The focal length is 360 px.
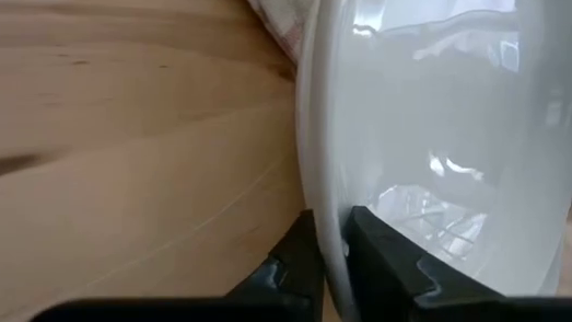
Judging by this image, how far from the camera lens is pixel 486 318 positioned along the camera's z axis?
1.53 inches

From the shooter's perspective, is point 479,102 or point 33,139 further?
point 479,102

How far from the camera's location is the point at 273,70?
0.457ft

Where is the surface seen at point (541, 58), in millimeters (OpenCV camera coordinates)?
(146, -58, 196)

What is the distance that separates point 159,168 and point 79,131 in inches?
0.89

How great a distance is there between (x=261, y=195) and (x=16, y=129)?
0.234ft

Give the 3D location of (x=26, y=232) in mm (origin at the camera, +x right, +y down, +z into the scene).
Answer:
(-61, 17, 84)

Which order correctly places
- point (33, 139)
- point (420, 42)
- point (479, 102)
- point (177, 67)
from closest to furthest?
1. point (33, 139)
2. point (177, 67)
3. point (420, 42)
4. point (479, 102)

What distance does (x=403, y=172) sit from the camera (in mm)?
147

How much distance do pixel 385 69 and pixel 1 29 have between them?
0.390ft

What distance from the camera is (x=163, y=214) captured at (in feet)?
0.342

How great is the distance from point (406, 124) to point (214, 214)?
0.287 ft

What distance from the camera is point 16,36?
0.091 m

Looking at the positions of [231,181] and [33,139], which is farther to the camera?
[231,181]

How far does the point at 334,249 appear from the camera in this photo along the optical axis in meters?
0.085

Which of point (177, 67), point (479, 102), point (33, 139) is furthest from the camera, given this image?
point (479, 102)

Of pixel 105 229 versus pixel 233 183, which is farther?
pixel 233 183

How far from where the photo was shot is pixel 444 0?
0.150 meters

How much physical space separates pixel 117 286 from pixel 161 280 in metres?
0.011

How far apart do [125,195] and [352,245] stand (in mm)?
63

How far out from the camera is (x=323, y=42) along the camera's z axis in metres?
0.096

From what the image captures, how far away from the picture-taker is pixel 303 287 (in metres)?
0.061

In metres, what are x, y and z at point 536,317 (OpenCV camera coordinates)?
(0.024, 0.015, 0.033)
